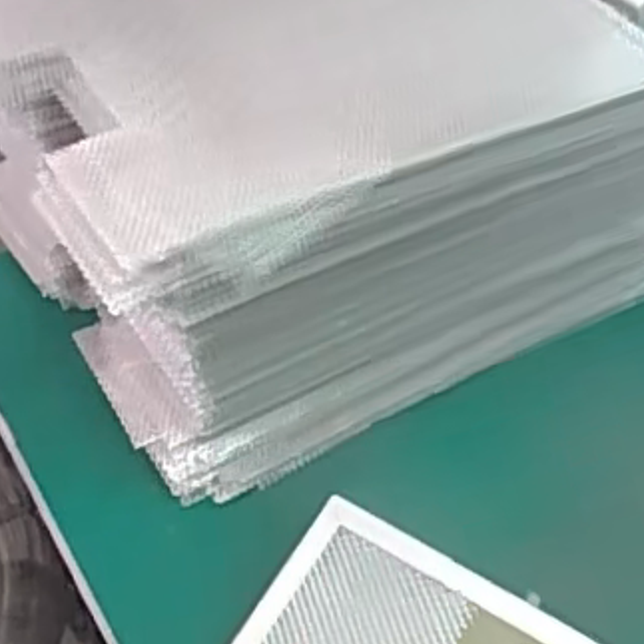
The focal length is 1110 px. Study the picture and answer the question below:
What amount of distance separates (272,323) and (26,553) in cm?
63.2

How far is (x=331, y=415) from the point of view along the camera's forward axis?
23.75 inches

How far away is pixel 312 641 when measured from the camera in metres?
0.496

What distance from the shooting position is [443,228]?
22.14 inches

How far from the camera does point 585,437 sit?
735 mm

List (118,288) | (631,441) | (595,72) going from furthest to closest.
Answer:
(631,441), (595,72), (118,288)

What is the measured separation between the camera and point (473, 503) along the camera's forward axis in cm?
75.5

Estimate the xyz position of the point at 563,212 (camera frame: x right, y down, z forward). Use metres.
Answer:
(0.136, -0.062, 0.617)

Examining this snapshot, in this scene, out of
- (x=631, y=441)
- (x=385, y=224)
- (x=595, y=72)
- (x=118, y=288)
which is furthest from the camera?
(x=631, y=441)

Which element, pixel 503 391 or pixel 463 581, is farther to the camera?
pixel 503 391

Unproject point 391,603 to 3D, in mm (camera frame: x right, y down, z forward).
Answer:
(31, 123, 493)

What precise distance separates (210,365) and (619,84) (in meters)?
0.267

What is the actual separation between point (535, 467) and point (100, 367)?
30.4cm

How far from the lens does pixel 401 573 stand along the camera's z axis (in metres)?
0.497

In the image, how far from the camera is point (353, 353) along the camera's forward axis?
588 mm

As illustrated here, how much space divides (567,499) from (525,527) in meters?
0.034

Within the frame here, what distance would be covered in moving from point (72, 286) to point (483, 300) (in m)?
0.247

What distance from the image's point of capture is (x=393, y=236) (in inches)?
21.34

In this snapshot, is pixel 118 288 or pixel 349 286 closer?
pixel 118 288

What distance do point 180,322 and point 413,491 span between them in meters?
0.314

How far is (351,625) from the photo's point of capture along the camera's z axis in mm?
494

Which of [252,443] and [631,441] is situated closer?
[252,443]

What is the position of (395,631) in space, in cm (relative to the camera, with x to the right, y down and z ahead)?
(3.2, 13.3, 48.6)
